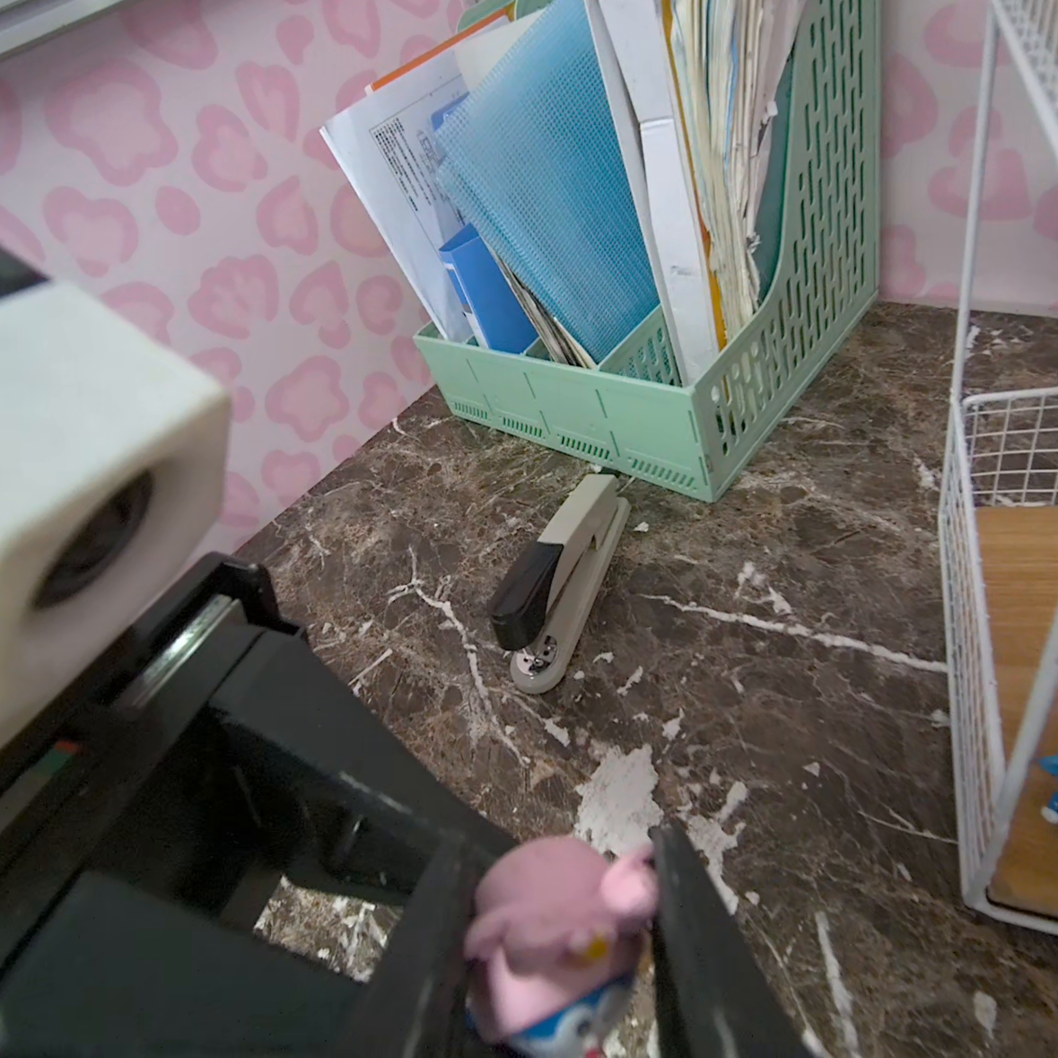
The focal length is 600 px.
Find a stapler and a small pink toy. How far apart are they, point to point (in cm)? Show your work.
Stapler: pixel (544, 596), depth ~ 35.5 cm
Small pink toy: pixel (562, 906), depth ~ 8.5 cm
Offset across the image ~ 1.3 cm
Depth offset = 35.5 - 8.5 = 27.0 cm
Total distance = sqrt(offset across the image**2 + depth offset**2) = sqrt(1.3**2 + 27.0**2) = 27.0 cm
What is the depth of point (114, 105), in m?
0.489
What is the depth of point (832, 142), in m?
0.399
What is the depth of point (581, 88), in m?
0.398
